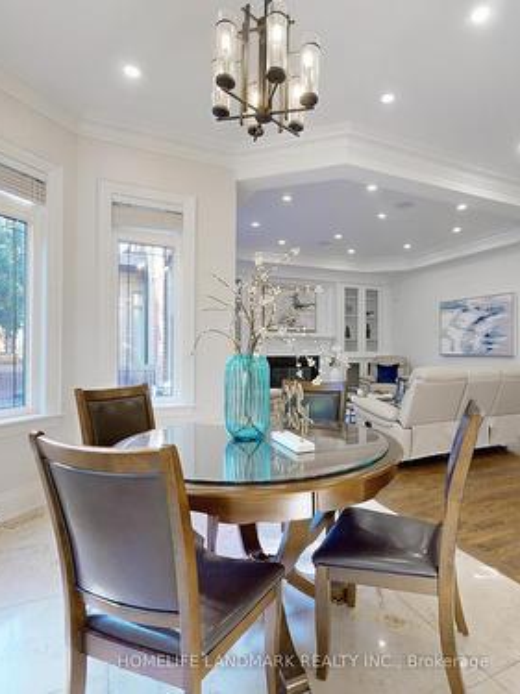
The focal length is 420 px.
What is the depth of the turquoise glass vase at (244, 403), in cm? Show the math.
Edge pixels: (247, 353), (247, 441)
Actual size ≈ 37.6 cm
Size in pixels = 441 − 353 = 88 px
Distance from the camera = focal length × actual size ÷ size in pixels = 420 × 37.6 ÷ 88 = 179.5 cm
